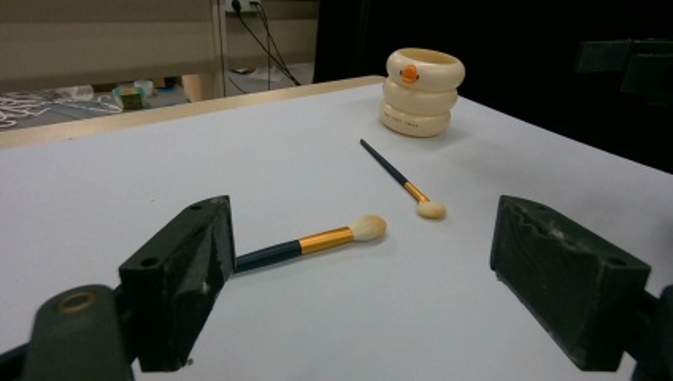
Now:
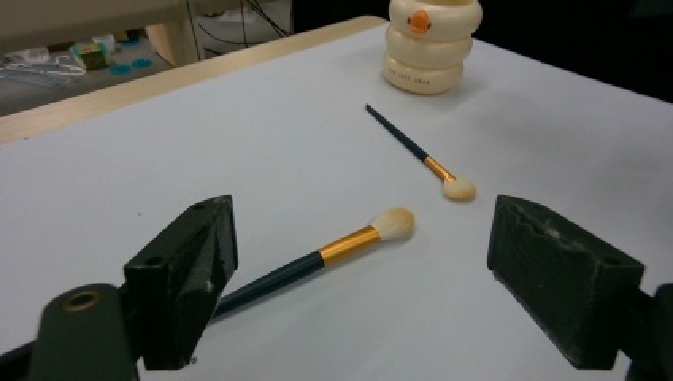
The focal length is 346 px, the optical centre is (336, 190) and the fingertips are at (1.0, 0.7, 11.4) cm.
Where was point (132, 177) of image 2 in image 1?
[151, 173]
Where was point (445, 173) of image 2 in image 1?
[421, 196]
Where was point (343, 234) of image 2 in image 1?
[322, 230]
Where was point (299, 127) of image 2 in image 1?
[299, 151]
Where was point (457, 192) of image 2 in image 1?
[430, 211]
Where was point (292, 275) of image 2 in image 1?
[272, 256]
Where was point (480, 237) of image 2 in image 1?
[447, 248]
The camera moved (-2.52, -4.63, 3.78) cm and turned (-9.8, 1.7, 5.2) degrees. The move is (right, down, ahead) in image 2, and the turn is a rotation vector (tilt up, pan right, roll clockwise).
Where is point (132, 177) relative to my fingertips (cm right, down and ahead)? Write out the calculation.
Match in image 1: (151, 173)
Lens distortion: small
Corrected for the turn = (151, 173) rotated by (9.8, -1.7, -5.2) degrees = (130, 130)
Parallax in y = 130 - 177 = -47 px
Pixels from centre = 130 - 190 = -60 px
Depth = (focal length * move down - pixels from centre * move ahead) / parallax = (346 * (-4.63) - (-60) * 3.78) / (-47) = (-1601.98 - (-226.8)) / (-47) = -1375.18 / (-47) = 29.3 cm
Right of the camera = (x - centre x) * depth / focal length = (132 - 336) * 29.3 / 346 = -17.3 cm
Down from the camera = (y - centre y) * depth / focal length = (177 - 190) * 29.3 / 346 = -1.1 cm
From the fingertips = (right, down, depth) - fingertips = (-17.3, -1.1, 29.3) - (1.0, 0.7, 11.4) = (-18.3, -1.8, 17.9) cm
Is that point where the fingertips would close? no
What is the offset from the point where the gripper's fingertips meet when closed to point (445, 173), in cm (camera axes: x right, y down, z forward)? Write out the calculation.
Match in image 1: (421, 196)
Lens distortion: small
Corrected for the turn = (421, 196) rotated by (9.8, -1.7, -5.2) degrees = (409, 129)
Parallax in y = 129 - 173 = -44 px
Pixels from centre = 129 - 190 = -61 px
Depth = (focal length * move down - pixels from centre * move ahead) / parallax = (346 * (-4.63) - (-61) * 3.78) / (-44) = (-1601.98 - (-230.58)) / (-44) = -1371.4 / (-44) = 31.2 cm
Right of the camera = (x - centre x) * depth / focal length = (445 - 336) * 31.2 / 346 = 9.8 cm
Down from the camera = (y - centre y) * depth / focal length = (173 - 190) * 31.2 / 346 = -1.5 cm
From the fingertips = (right, down, depth) - fingertips = (9.8, -1.5, 31.2) - (1.0, 0.7, 11.4) = (8.8, -2.2, 19.8) cm
Is that point where the fingertips would close? no
